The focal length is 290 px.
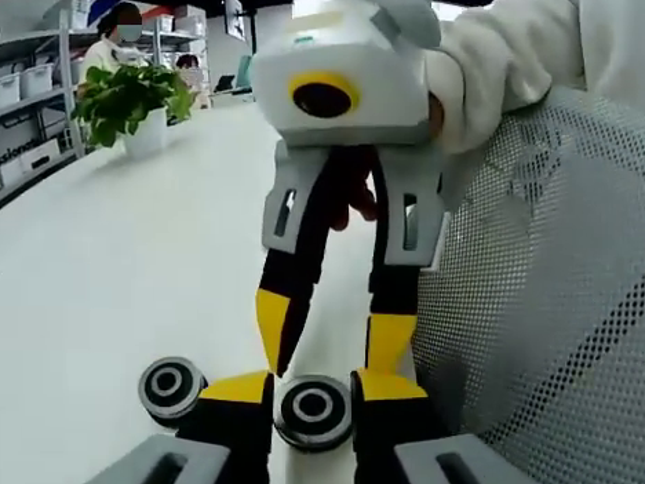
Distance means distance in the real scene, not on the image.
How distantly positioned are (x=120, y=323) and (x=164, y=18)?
4118 millimetres

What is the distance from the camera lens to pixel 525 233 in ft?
0.52

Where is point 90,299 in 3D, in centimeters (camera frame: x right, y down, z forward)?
(-22.7, 5.7, 21.4)

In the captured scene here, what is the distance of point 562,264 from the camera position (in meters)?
0.12

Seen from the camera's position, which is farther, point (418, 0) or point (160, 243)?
point (160, 243)

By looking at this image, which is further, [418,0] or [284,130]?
[284,130]

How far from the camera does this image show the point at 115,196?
0.44 metres

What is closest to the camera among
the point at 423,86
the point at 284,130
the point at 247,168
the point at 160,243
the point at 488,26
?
the point at 423,86

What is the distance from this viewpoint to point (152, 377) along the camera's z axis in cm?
13.5

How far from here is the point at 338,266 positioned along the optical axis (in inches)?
9.97

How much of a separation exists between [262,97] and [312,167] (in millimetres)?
51

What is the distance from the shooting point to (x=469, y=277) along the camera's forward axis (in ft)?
0.67

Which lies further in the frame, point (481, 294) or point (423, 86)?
point (481, 294)

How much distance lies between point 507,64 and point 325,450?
280 mm

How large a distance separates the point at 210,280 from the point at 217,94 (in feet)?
6.68

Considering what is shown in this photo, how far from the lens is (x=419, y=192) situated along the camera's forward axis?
0.13 m

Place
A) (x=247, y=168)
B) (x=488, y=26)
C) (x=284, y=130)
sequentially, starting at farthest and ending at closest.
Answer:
1. (x=247, y=168)
2. (x=488, y=26)
3. (x=284, y=130)

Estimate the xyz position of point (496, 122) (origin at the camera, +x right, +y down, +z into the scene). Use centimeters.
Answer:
(13.4, -9.2, 18.1)

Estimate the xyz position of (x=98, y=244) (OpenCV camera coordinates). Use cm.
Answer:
(-29.5, 0.4, 30.1)

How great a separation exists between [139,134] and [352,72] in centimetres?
78.7

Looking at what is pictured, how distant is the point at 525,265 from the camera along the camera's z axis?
153 millimetres

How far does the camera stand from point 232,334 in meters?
0.19

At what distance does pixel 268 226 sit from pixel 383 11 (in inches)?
4.77
